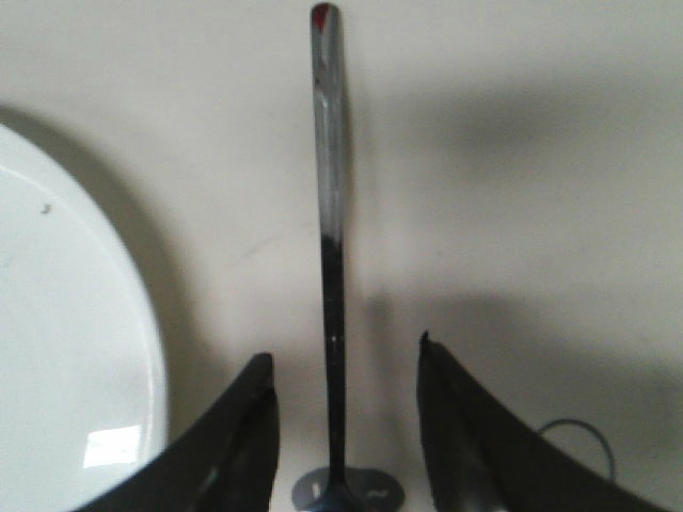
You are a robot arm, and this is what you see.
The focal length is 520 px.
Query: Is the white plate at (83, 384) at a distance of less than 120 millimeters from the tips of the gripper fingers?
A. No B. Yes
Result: B.
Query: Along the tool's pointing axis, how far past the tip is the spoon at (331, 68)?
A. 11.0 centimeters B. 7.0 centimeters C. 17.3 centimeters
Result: B.
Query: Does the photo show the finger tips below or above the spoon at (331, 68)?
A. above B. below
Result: B.
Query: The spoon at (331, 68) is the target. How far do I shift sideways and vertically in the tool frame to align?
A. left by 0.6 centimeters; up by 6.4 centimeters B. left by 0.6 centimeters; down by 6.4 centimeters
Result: A.
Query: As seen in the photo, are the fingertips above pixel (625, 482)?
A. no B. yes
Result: B.
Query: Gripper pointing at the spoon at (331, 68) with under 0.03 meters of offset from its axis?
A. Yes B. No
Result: B.
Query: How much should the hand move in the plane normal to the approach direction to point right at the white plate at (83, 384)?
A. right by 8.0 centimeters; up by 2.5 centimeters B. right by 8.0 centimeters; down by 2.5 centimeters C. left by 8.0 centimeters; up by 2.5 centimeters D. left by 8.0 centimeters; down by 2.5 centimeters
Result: D.
